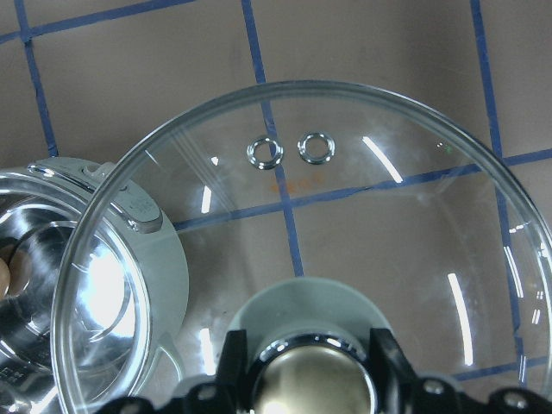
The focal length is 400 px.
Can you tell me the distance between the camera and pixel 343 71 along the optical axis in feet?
1.414

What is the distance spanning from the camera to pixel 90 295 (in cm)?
42.2

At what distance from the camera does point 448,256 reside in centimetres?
44.8

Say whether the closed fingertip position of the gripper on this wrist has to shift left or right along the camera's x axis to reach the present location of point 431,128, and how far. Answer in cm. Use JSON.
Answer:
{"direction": "right", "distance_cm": 6.8}

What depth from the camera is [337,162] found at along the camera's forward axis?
0.439 metres

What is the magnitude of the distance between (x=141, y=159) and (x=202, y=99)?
24.6cm

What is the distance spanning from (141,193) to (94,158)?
10.7 centimetres

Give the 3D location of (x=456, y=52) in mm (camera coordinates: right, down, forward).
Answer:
(190, -165, 426)

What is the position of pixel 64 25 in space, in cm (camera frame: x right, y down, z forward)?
(-23.1, -19.7, 43.2)

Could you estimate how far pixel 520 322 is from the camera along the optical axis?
1.490 feet

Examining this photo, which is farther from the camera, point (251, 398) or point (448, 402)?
point (251, 398)

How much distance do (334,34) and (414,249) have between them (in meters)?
0.250

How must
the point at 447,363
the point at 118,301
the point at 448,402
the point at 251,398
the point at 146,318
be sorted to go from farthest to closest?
1. the point at 447,363
2. the point at 118,301
3. the point at 146,318
4. the point at 251,398
5. the point at 448,402

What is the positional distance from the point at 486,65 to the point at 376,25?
126 mm

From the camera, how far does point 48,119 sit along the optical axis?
44.4 cm

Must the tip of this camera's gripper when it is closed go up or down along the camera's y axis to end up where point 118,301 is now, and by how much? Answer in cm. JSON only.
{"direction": "down", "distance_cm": 4.2}

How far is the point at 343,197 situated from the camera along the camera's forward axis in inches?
17.50

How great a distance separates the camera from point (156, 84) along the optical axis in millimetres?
437

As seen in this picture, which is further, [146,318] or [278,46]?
[278,46]

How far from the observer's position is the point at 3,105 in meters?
0.443

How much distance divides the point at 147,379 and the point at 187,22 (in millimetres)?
356

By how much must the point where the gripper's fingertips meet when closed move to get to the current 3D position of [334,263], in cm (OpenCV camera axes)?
(5.2, 0.6, 29.2)

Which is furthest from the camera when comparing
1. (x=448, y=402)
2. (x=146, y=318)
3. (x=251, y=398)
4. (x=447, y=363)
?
(x=447, y=363)

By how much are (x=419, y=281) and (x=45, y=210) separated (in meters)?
0.399

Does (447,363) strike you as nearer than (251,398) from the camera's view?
No

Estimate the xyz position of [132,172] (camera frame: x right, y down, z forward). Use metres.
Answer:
(-0.076, -0.018, 0.211)

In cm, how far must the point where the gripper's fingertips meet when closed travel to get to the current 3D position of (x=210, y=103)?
12.9
